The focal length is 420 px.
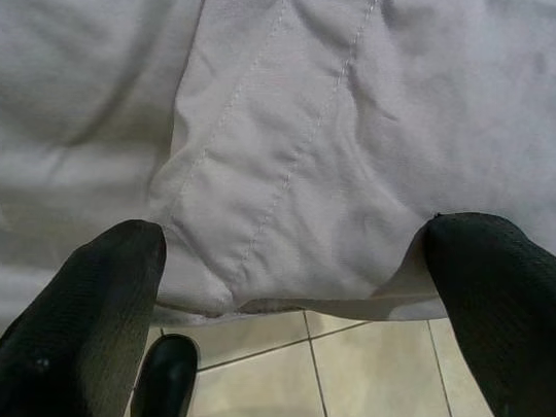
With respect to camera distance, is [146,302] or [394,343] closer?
[146,302]

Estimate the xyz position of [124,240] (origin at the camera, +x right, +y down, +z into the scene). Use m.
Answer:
(-0.032, 0.007, 0.085)

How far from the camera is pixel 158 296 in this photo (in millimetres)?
109

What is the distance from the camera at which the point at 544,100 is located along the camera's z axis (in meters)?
0.100

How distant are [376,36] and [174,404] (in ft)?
1.875

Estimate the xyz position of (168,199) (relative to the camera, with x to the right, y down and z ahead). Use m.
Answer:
(-0.028, -0.002, 0.106)

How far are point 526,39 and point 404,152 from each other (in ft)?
0.134

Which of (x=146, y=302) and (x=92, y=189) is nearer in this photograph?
(x=146, y=302)

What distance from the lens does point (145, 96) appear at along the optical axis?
4.66 inches

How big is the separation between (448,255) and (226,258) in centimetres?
5.3

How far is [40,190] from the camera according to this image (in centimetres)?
13.0

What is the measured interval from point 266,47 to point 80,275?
0.068m

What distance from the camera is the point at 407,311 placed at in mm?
121

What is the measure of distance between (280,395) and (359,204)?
0.608 metres

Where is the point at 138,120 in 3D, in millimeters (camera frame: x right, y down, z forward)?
(-42, -26, 122)

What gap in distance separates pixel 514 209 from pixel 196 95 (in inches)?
3.33

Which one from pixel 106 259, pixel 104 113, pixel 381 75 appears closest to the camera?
pixel 106 259

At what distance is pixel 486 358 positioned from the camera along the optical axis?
3.07 inches

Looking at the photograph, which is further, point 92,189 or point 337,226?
point 92,189

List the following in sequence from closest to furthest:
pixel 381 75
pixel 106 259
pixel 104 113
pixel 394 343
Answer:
pixel 106 259 → pixel 381 75 → pixel 104 113 → pixel 394 343

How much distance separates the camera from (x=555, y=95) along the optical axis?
10.1 centimetres

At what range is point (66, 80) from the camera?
11.3 cm

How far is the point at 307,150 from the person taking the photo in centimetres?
10.1
